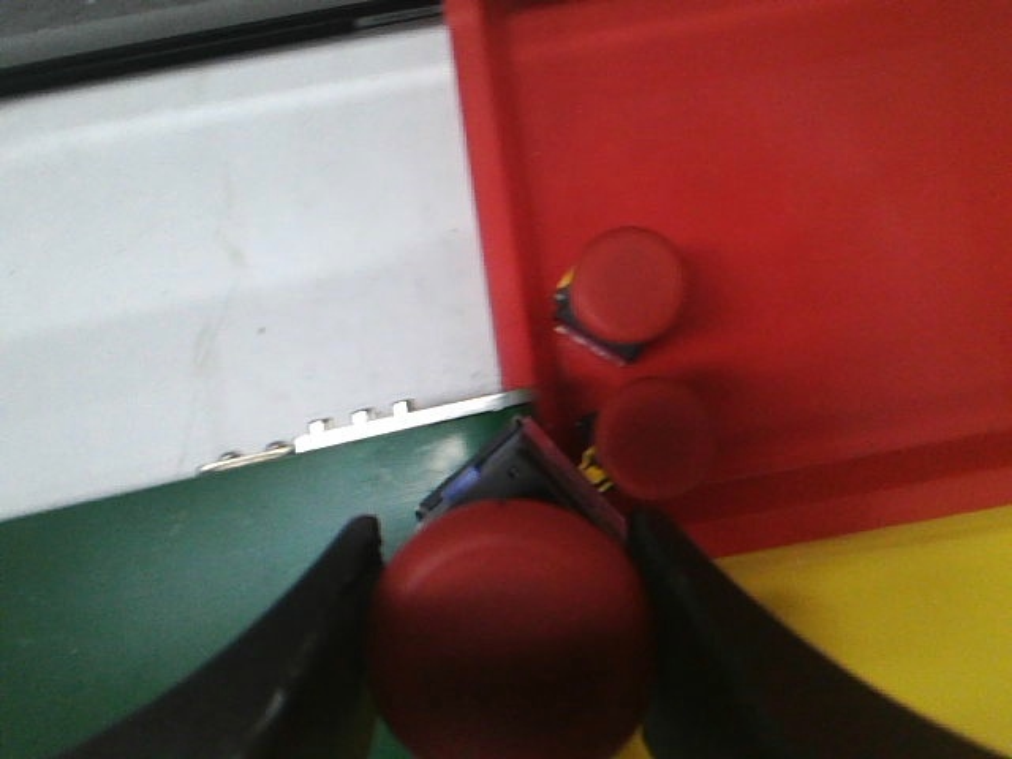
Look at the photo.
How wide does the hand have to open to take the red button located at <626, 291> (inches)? Looks like 1.4 inches.
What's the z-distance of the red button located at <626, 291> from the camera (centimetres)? It's roughly 24.4 centimetres from the lens.
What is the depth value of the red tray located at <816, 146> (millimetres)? 324 millimetres from the camera.
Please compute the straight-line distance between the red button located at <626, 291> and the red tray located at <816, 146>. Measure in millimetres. That's roughly 139 millimetres.
